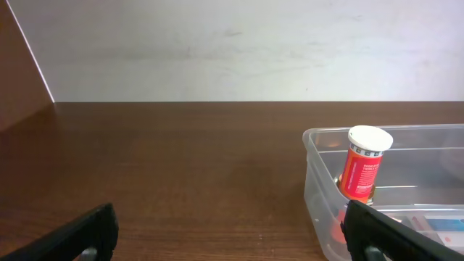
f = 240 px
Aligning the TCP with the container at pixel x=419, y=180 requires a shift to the right.
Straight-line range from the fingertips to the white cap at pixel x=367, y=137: one hundred sixty-two millimetres.
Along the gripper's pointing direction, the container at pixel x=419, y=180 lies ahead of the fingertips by one hundred ninety-seven millimetres.
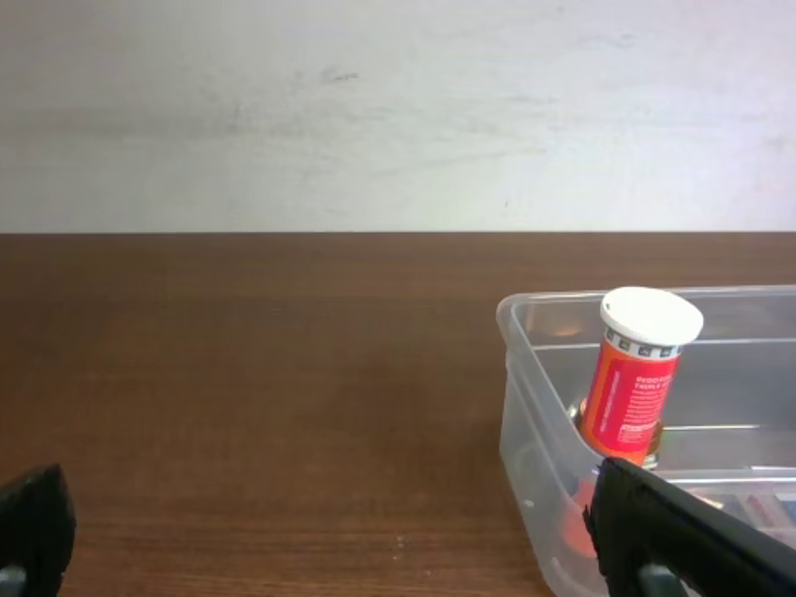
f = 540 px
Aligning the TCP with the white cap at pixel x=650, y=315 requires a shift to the right.
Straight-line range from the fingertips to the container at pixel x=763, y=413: three hundred fifty-eight millimetres.
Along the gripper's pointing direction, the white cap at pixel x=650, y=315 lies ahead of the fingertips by one hundred eight millimetres.
